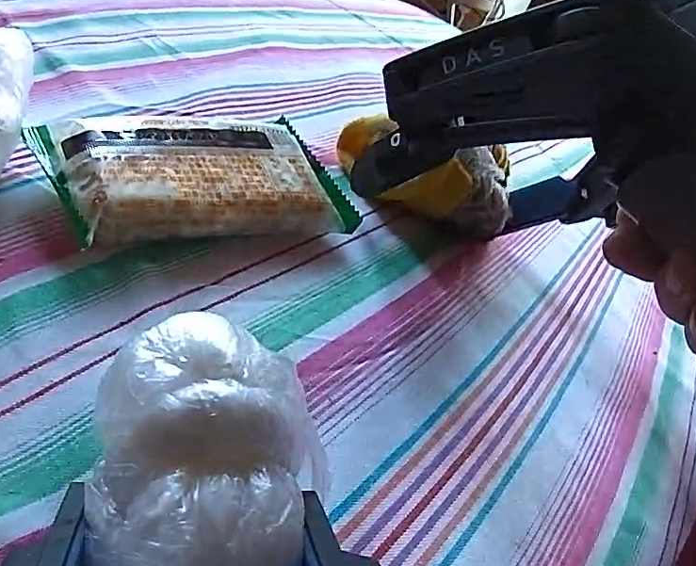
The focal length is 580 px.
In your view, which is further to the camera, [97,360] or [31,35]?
[31,35]

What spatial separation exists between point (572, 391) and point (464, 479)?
83 millimetres

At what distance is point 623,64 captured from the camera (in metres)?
0.140

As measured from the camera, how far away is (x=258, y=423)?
91mm

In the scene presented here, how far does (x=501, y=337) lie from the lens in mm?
226

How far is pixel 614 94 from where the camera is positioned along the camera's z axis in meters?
0.147

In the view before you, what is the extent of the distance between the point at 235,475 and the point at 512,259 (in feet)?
0.726

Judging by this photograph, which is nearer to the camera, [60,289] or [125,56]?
[60,289]

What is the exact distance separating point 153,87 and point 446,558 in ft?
0.788

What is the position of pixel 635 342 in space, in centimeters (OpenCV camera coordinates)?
(15.6, 2.6, 28.2)

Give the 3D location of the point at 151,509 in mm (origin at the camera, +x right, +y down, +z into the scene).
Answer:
(-29, 35, 80)

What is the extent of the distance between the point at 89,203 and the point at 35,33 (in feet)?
0.578

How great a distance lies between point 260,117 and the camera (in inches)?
10.97

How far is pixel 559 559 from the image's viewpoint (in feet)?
0.520

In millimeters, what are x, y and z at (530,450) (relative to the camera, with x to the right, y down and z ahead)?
(65, 54, 187)

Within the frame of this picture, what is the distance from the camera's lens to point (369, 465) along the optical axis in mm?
154

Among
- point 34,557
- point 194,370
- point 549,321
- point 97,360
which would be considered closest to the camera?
point 34,557

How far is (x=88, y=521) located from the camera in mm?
83

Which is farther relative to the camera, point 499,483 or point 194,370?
point 499,483

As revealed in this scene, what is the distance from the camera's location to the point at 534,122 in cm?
17.3

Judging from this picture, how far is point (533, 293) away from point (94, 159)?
0.197 m

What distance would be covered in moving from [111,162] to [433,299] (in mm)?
127

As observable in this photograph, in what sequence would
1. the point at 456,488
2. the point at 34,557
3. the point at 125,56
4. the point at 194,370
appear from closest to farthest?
the point at 34,557
the point at 194,370
the point at 456,488
the point at 125,56
